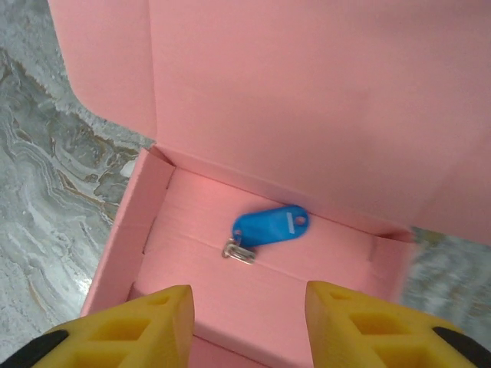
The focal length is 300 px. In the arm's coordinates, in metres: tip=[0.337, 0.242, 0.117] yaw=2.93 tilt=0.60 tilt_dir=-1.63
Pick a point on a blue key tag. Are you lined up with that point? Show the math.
Blue key tag: pixel (268, 226)
Where the gripper would land if it went straight down: (266, 262)
Error right in the picture ~ 0.002 m
Error up in the picture ~ 0.023 m
Picture right, in the arm's axes = (cos(yaw), sin(yaw)) = (cos(2.93), sin(2.93)) = (-0.978, 0.210)
Picture up, in the arm's axes = (-sin(yaw), cos(yaw)) = (-0.210, -0.978)
Move = error right * picture right + error up * picture up = 0.002 * (-0.978, 0.210) + 0.023 * (-0.210, -0.978) = (-0.007, -0.022) m
Goal = tip + move = (0.337, 0.242) + (-0.007, -0.022) = (0.330, 0.220) m
Distance to move = sqrt((-0.007)**2 + (-0.022)**2) = 0.023 m
Lined up (within 0.02 m)? 0.023 >= 0.02, so no
